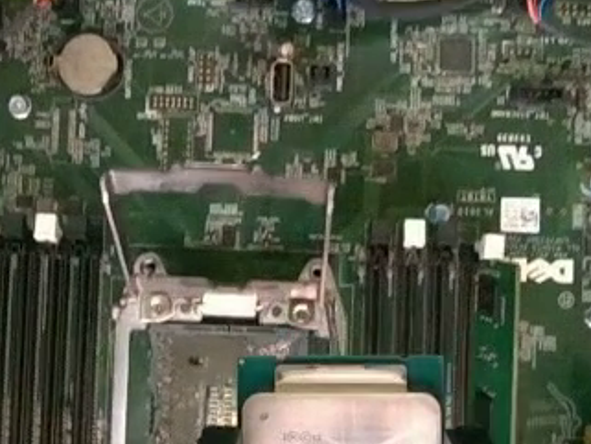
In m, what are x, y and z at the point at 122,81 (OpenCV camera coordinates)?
(-0.058, -0.047, 0.244)

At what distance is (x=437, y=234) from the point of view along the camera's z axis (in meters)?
0.228

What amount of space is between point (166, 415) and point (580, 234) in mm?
148

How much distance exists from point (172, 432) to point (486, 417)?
0.099 metres

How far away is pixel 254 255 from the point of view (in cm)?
24.4

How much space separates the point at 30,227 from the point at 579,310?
18.1 cm

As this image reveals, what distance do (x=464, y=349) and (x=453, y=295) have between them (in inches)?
0.68

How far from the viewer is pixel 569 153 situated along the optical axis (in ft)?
0.793

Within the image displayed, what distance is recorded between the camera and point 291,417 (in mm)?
159

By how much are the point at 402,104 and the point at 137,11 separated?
0.095 metres

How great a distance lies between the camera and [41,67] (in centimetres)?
24.5

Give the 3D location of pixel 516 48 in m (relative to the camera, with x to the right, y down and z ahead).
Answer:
(0.074, -0.058, 0.242)

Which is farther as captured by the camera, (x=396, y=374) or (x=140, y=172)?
(x=140, y=172)

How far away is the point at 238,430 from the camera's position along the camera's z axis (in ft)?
0.510

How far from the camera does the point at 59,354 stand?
0.794 feet

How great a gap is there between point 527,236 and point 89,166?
0.148 m

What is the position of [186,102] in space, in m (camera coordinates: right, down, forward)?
(-0.036, -0.040, 0.243)

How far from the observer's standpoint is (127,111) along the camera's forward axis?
9.60 inches

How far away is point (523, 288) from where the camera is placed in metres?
0.242

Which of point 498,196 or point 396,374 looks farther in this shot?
point 498,196
